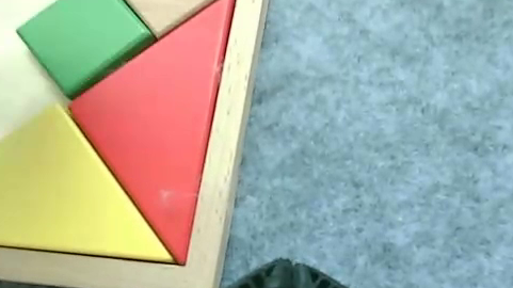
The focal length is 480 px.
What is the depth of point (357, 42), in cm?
17.1
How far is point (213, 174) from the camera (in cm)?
15.0
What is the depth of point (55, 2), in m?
0.169
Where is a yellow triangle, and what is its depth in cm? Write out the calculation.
Location: (45, 193)
Opposite edges: (67, 251), (79, 130)
Size in pixels = √((79 − 67)² + (251 − 130)²) = 122 px
Actual size ≈ 3.9 cm
Distance from the camera = focal length × actual size / size in pixels = 480 × 3.9 / 122 = 15.3 cm
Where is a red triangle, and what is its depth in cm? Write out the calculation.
Location: (144, 117)
Opposite edges: (72, 103), (209, 129)
Size in pixels = √((209 − 72)² + (129 − 103)²) = 139 px
Actual size ≈ 4.6 cm
Distance from the camera = focal length × actual size / size in pixels = 480 × 4.6 / 139 = 15.9 cm
